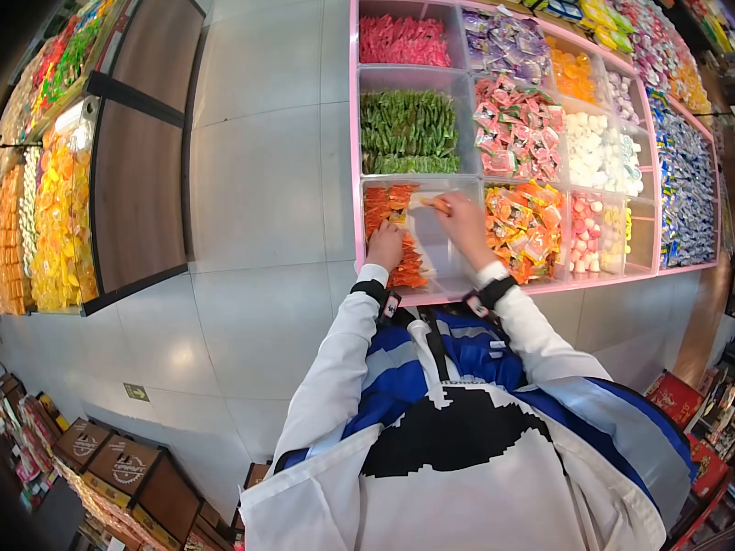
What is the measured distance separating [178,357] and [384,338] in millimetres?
1580

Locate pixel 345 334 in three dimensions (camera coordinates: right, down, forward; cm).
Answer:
(-3.3, 8.7, 41.3)

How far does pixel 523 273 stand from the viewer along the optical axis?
0.578 m

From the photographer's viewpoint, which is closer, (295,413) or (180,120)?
(295,413)

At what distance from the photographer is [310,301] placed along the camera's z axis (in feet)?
4.720

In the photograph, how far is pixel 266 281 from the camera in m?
1.384

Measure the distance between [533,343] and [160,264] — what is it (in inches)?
54.18

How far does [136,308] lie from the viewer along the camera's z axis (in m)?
1.342

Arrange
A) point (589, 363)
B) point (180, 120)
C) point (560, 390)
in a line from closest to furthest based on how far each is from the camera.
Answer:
point (560, 390) → point (589, 363) → point (180, 120)

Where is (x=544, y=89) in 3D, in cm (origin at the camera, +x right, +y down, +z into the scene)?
(42.6, -46.7, 48.0)

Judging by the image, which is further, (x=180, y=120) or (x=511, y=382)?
(x=180, y=120)

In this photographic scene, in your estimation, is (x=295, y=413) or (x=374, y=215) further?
(x=374, y=215)

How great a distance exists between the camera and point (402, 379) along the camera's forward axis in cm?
39.3

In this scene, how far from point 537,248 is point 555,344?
0.965 feet

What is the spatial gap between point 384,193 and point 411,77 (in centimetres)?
31.6

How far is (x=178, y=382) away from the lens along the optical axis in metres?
1.441

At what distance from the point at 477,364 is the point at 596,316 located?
1.619 m

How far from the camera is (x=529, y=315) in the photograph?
37.2 cm

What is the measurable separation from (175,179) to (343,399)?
1.322 meters

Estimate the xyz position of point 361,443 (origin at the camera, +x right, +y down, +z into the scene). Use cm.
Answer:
(-0.7, 13.4, 19.7)

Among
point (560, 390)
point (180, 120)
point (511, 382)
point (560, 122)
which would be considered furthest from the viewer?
point (180, 120)

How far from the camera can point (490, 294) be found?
0.424 metres

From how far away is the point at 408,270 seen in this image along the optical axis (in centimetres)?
64.6
